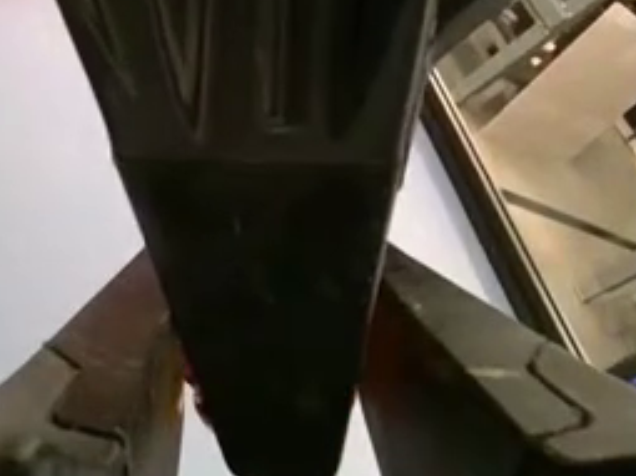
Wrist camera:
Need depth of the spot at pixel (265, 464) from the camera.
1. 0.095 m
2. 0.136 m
1
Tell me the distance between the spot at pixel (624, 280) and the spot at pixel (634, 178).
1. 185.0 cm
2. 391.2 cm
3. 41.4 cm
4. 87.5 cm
4
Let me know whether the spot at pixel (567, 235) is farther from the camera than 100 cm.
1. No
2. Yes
2
